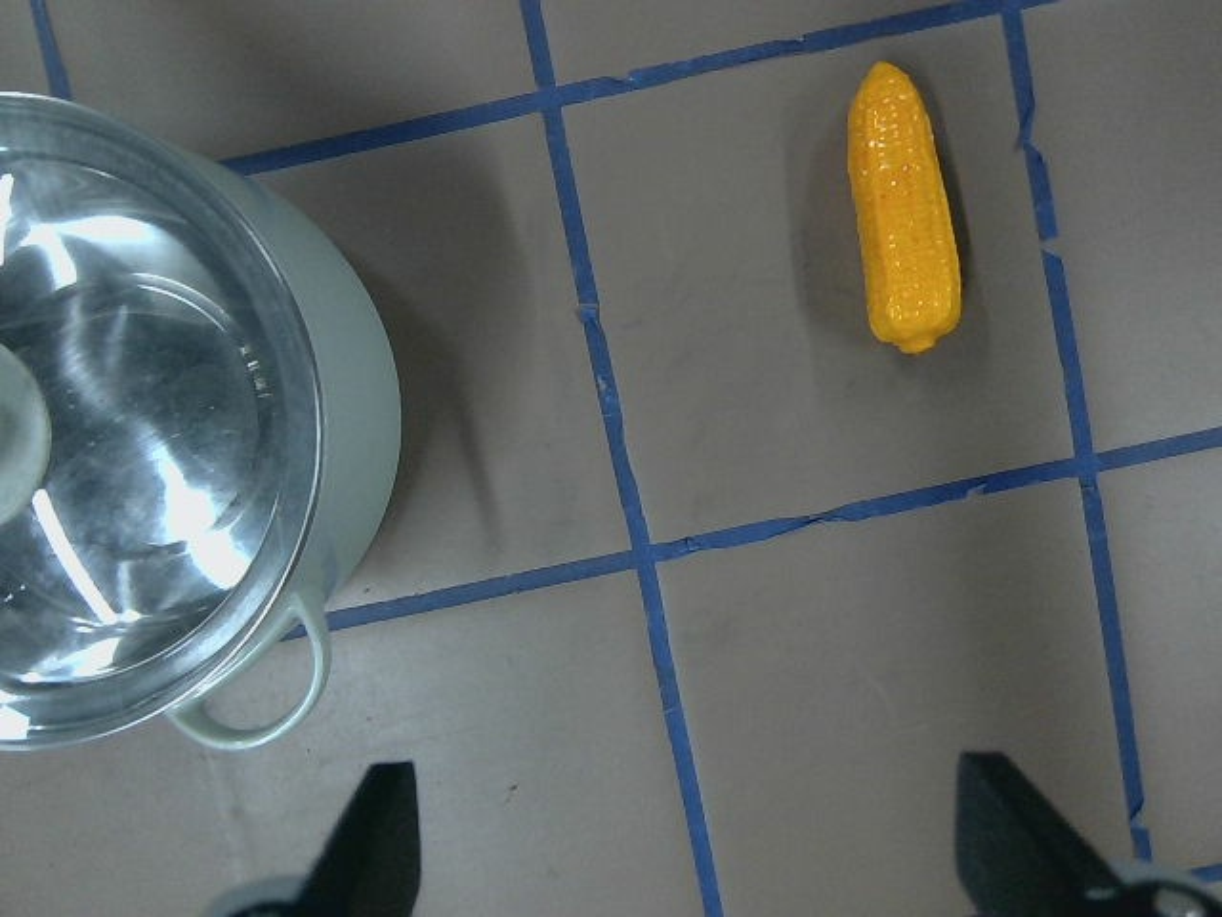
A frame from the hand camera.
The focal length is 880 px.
The corn is approximately 40 mm in width.
A ruler laid along the corn would read about 137 mm.
distance from the pot near x=201, y=386 to the corn near x=909, y=258 is roughly 338 mm
The picture puts the pot at a depth of 415 mm.
The estimated depth of the corn from the camera is 412 mm.
